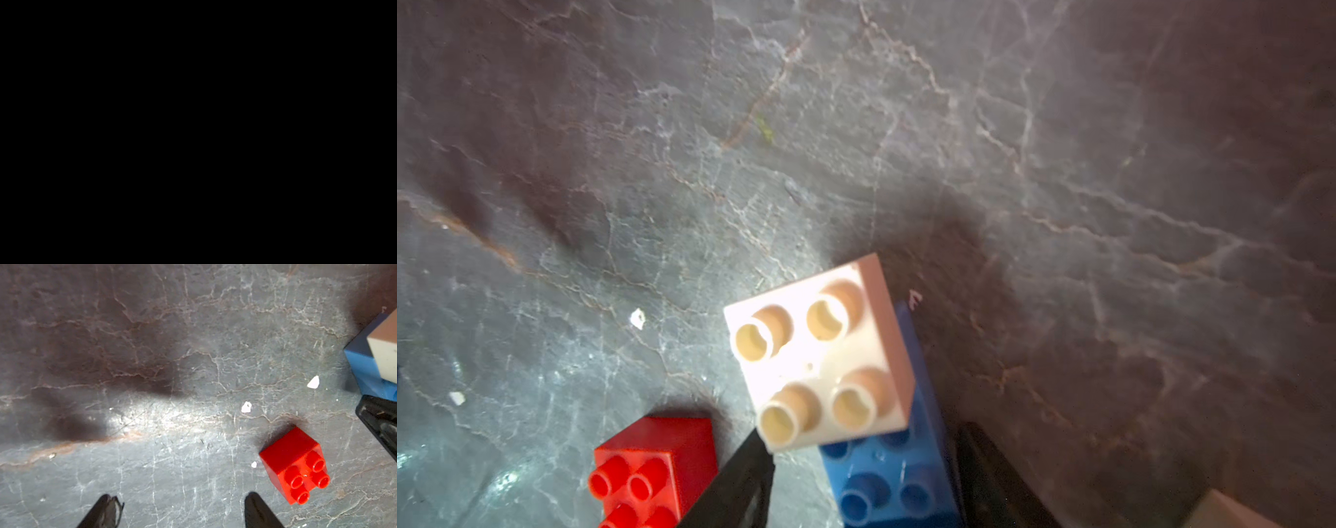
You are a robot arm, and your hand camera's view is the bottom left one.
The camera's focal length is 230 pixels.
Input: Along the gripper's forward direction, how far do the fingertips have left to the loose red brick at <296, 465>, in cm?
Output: 3.9
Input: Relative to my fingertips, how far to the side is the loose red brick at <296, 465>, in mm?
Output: right 70
